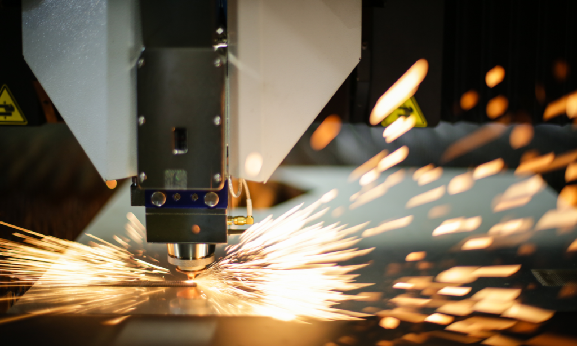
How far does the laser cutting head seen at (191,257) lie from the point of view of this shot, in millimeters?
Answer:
Close to 542 millimeters.
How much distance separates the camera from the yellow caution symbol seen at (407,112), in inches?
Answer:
It's roughly 28.1 inches from the lens.
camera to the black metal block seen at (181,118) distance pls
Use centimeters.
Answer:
It's about 47.3 centimeters away.
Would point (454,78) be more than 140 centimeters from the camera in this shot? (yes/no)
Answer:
No.
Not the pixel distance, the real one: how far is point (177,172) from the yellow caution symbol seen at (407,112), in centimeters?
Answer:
~37.1 centimeters
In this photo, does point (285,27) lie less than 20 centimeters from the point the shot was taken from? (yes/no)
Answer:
No.
